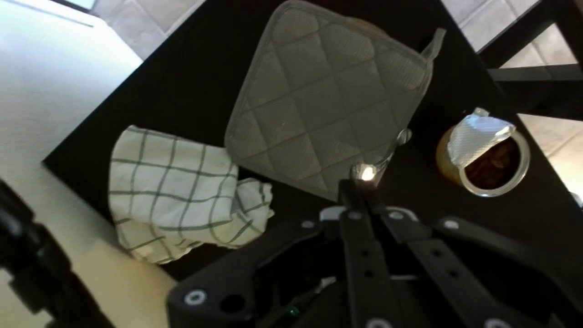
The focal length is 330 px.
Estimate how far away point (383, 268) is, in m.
0.091
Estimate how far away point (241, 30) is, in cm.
40.0
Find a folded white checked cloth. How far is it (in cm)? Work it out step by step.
Pixel: (173, 192)
Edges: (108, 185), (266, 225)
Size in the image = sqrt((266 - 108)^2 + (225 - 185)^2) = 163 px
Physical size ≈ 19.6 cm
Depth = focal length * physical size / size in the image = 330 * 19.6 / 163 = 39.7 cm
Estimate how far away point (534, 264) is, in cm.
10.0
